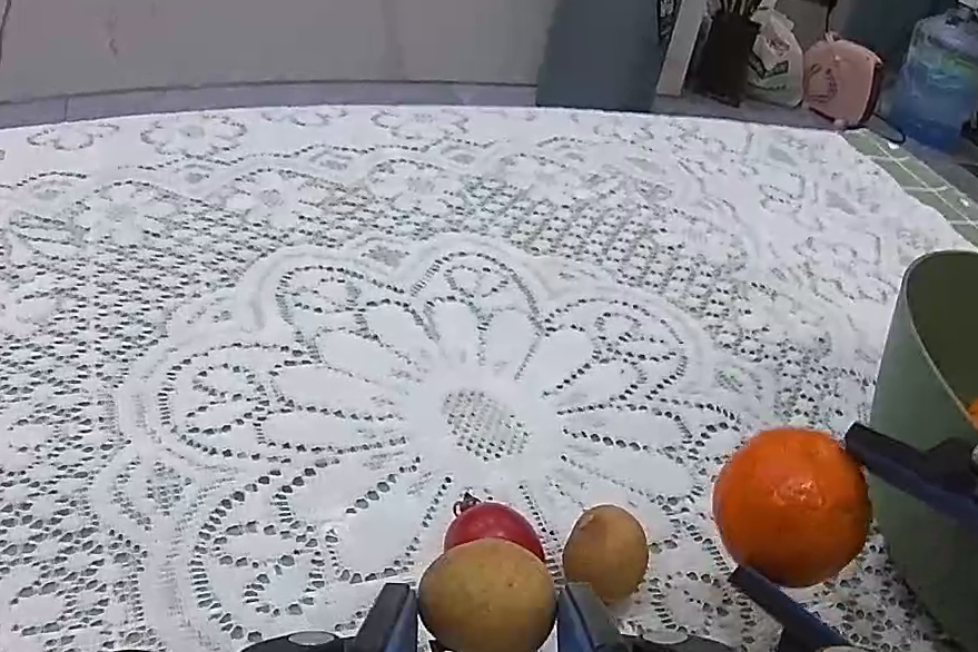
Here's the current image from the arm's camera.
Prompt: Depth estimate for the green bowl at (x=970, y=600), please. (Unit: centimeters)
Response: 22.0

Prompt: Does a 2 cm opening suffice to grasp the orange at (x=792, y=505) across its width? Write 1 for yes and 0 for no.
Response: 0

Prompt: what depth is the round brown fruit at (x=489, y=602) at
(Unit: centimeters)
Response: 14.3

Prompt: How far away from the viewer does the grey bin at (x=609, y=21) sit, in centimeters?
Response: 150.2

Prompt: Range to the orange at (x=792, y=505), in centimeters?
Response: 20.2

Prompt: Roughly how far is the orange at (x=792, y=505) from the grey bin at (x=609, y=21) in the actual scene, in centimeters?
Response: 152.4

